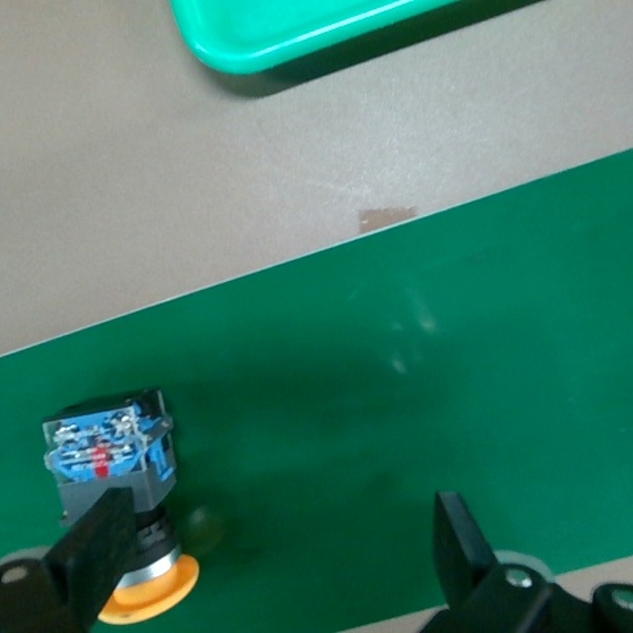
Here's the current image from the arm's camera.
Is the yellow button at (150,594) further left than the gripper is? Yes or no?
yes

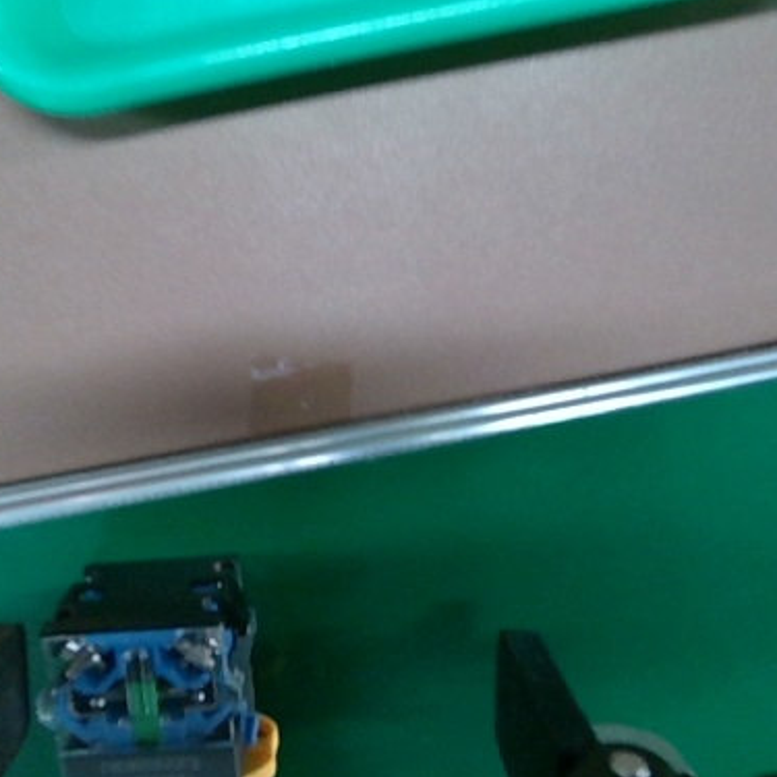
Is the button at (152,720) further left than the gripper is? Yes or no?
yes

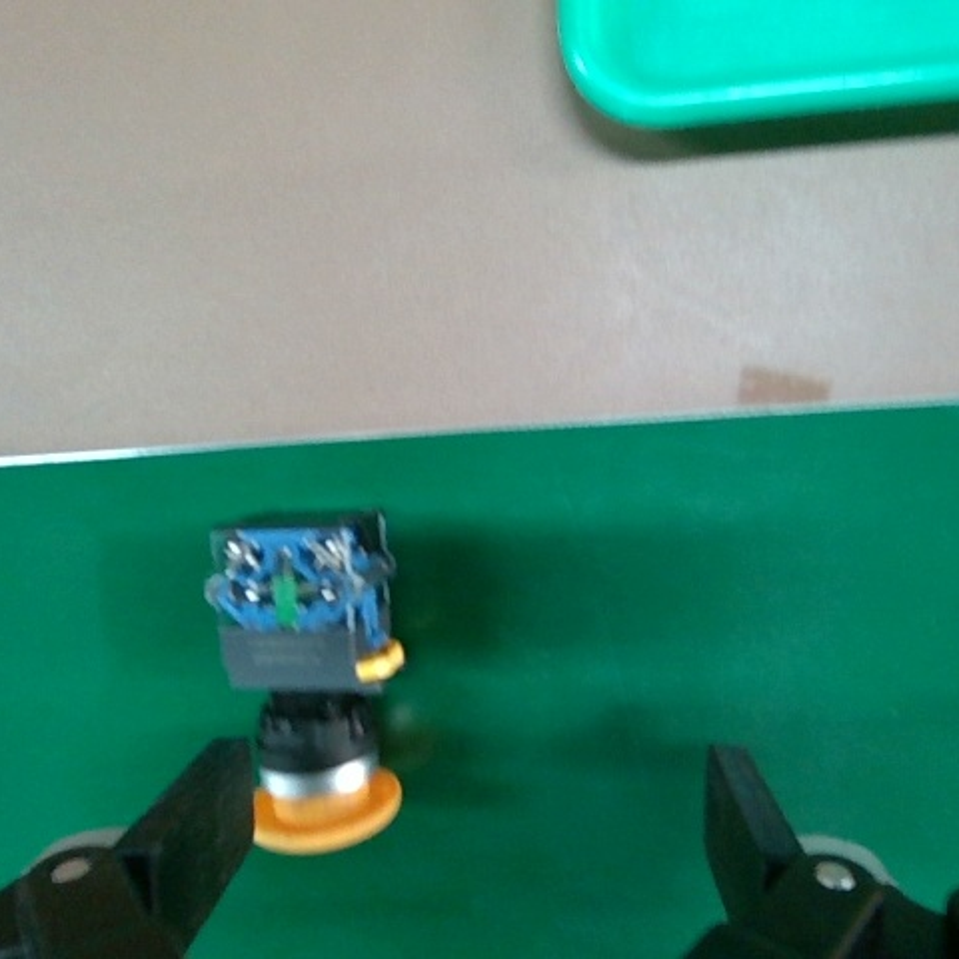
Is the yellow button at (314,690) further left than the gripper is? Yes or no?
yes

